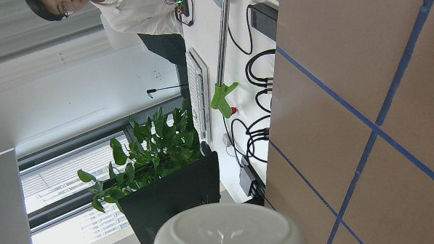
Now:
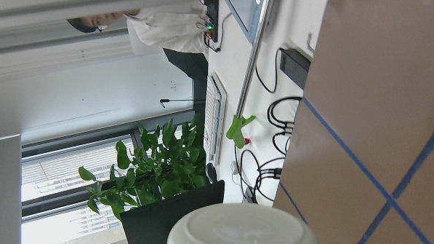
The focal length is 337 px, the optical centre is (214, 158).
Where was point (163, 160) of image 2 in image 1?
[159, 150]
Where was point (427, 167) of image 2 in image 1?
[404, 85]
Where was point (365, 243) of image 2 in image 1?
[359, 180]
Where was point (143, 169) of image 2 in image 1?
[141, 162]
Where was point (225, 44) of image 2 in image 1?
[196, 15]
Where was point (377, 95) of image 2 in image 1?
[345, 24]
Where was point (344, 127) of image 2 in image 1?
[320, 67]
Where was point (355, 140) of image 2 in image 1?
[333, 77]
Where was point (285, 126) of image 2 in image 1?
[266, 83]
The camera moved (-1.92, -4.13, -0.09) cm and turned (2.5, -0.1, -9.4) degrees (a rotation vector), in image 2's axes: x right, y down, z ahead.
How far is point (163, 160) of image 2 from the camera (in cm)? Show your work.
Same point in image 1: (159, 150)
Lens distortion: small
Corrected for the turn = (159, 150) rotated by (-2.5, 0.1, 9.4) degrees = (160, 156)
Parallax in y = 156 − 160 = -4 px, too small to triangulate
Depth ≈ 295.3 cm
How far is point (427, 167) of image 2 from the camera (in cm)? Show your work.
Same point in image 1: (404, 85)
Lens distortion: small
Corrected for the turn = (404, 85) rotated by (-2.5, 0.1, 9.4) degrees = (412, 132)
Parallax in y = 132 − 167 = -35 px
Pixels from centre = 132 − 158 = -26 px
Depth = (focal length × move down − pixels from centre × move ahead) ÷ parallax = (337 × (-4.13) − (-26) × (-0.09)) ÷ (-35) = (-1391.81 − 2.34) ÷ (-35) = -1394.15 ÷ (-35) = 39.8 cm
